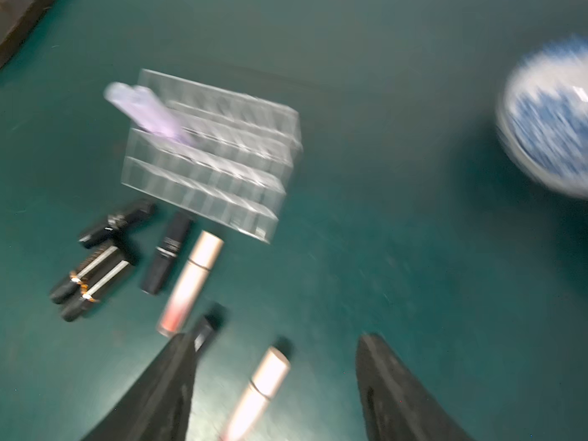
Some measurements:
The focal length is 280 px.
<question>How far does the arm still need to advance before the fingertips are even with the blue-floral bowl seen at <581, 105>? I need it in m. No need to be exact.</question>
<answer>0.18</answer>
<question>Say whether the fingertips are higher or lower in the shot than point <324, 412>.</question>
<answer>higher</answer>
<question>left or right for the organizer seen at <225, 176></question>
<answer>left</answer>
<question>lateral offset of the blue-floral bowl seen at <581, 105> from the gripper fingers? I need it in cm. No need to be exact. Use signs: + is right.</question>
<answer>25</answer>
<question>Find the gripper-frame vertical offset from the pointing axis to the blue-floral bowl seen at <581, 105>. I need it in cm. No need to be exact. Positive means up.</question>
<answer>4</answer>
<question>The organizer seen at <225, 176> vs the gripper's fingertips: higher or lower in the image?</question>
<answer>higher</answer>
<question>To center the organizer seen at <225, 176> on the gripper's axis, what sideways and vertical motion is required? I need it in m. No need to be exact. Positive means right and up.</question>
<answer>-0.05, -0.03</answer>
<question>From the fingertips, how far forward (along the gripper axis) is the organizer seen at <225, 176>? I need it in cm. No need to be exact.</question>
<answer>21</answer>
